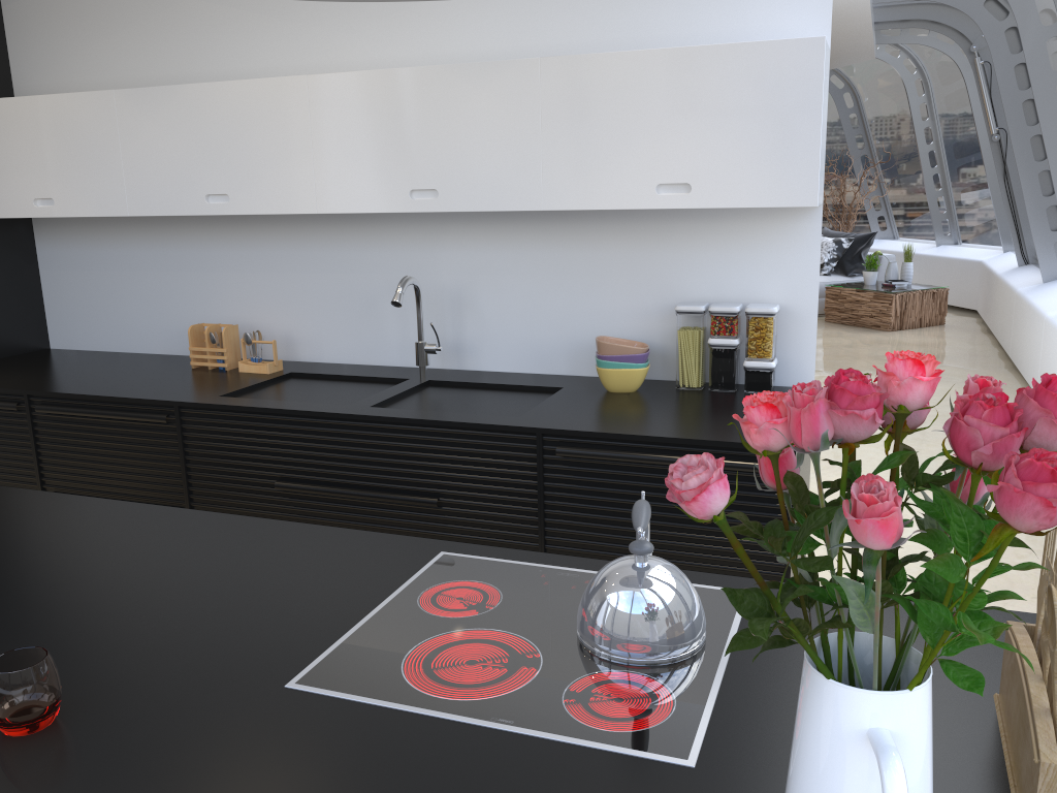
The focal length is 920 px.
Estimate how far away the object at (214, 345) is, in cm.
398.9
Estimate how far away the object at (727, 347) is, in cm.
335.5
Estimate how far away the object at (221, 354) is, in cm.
399.3
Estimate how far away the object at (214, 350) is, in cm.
403.5
